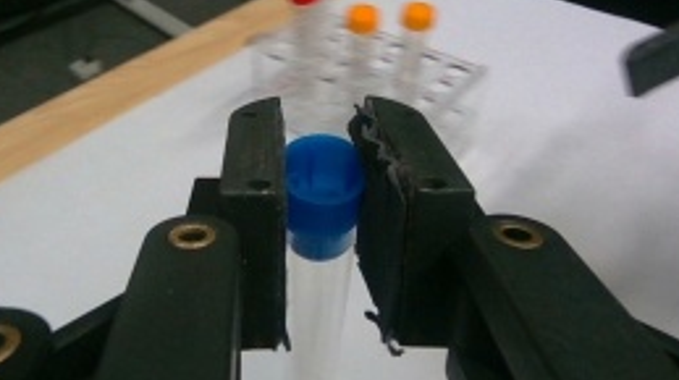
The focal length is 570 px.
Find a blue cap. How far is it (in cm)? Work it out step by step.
Location: (323, 161)
Opposite edges: (325, 134), (325, 258)
Size in pixels = 258 - 134 = 124 px
Actual size ≈ 2.1 cm
Depth = focal length × actual size / size in pixels = 570 × 2.1 / 124 = 9.7 cm
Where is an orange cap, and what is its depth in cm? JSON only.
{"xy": [420, 17], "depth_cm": 36.2}
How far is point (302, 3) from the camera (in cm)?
39.0
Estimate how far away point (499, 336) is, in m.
0.061
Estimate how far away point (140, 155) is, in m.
0.452
